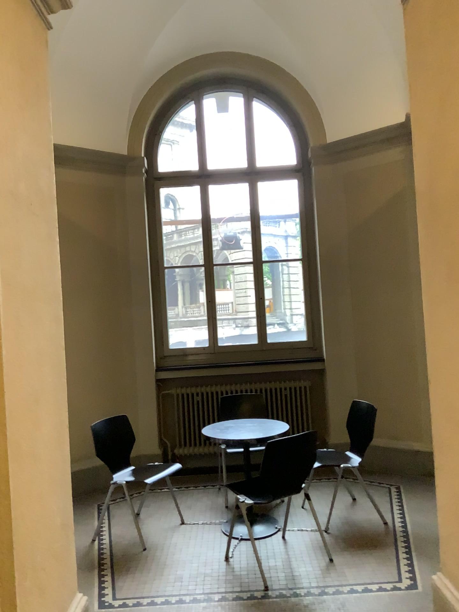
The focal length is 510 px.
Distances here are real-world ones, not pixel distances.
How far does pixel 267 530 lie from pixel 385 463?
5.55 feet

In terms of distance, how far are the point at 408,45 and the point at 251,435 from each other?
2.56 metres

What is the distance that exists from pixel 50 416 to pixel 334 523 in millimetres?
2342

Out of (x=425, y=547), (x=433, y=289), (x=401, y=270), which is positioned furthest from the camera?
(x=401, y=270)

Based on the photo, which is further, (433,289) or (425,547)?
(425,547)

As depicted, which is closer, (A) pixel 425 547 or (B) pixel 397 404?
(A) pixel 425 547

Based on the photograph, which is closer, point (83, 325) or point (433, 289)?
point (433, 289)

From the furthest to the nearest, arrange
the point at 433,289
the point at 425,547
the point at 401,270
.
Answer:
the point at 401,270
the point at 425,547
the point at 433,289

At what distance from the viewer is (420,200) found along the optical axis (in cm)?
235

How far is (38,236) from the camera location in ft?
7.13

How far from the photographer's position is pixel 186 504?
4.16 metres

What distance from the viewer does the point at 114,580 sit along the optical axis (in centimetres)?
301

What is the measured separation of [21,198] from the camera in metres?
2.01

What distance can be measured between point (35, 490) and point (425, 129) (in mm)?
2218

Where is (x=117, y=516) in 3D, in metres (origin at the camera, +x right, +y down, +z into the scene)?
(-0.89, 1.66, 3.99)

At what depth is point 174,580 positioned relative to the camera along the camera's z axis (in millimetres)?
2982

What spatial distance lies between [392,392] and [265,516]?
1.82m

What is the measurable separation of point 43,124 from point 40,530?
176 centimetres

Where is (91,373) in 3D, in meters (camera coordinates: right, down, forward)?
(-1.33, 0.66, 4.86)

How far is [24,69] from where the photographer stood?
7.01 feet

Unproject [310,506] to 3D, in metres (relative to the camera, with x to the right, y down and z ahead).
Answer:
(0.61, 1.55, 3.88)

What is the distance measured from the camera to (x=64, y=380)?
8.48 ft

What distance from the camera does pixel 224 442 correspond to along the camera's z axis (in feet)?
11.8
